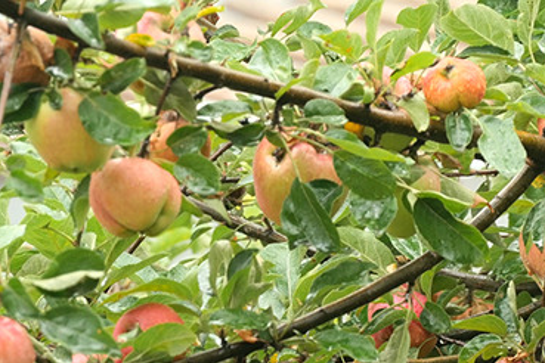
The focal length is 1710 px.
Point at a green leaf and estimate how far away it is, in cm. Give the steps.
Position in the image: (77, 329)
Opposite edges: (43, 316), (120, 351)
Size in the image = sqrt((120 - 43)**2 + (351 - 316)**2) = 85 px
Physical size ~ 5.5 cm
Distance = focal length * physical size / size in the image = 1710 * 5.5 / 85 = 110.6 cm
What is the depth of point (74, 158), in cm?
115.4
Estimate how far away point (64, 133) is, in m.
1.140
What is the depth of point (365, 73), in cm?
130.0
